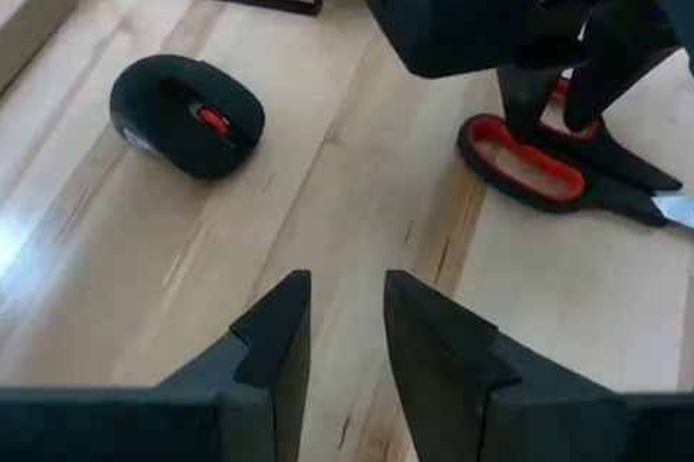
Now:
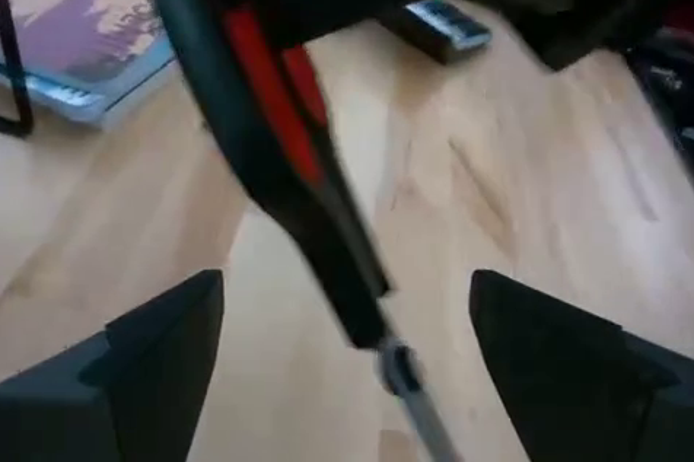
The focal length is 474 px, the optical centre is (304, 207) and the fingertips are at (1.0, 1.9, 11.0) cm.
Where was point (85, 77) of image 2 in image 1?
out of view
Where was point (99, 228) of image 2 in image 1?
[388, 88]
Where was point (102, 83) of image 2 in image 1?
out of view
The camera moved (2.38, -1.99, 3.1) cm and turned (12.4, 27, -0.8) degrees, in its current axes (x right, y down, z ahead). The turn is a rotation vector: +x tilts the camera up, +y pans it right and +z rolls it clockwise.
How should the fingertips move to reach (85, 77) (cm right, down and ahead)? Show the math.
Same point in image 1: out of view, so can't triangulate
Depth by eye ≈ 27.5 cm
Right of the camera = (x − centre x) × depth / focal length = (85 − 304) × 27.5 / 474 = -12.7 cm
Down from the camera = (y − centre y) × depth / focal length = (77 − 207) × 27.5 / 474 = -7.5 cm
From the fingertips = (right, down, depth) − fingertips = (-12.7, -7.5, 27.5) − (1.0, 1.9, 11.0) = (-13.7, -9.4, 16.5) cm
Between the fingers? no
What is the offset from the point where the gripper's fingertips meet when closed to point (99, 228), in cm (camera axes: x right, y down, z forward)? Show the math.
Same point in image 1: (388, 88)
Lens distortion: small
Corrected for the turn = (388, 88) rotated by (-12.4, -27, 0.8) degrees = (160, 193)
Shift in x = 160 − 99 = 61 px
Pixels from centre = 160 − 304 = -144 px
Depth = (focal length × move right − pixels from centre × move ahead) / shift = (474 × 2.38 − (-144) × 3.1) / 61 = (1128.12 − (-446.4)) / 61 = 1574.52 / 61 = 25.8 cm
Right of the camera = (x − centre x) × depth / focal length = (99 − 304) × 25.8 / 474 = -11.2 cm
Down from the camera = (y − centre y) × depth / focal length = (228 − 207) × 25.8 / 474 = 1.1 cm
From the fingertips = (right, down, depth) − fingertips = (-11.2, 1.1, 25.8) − (1.0, 1.9, 11.0) = (-12.2, -0.8, 14.8) cm
Between the fingers? no
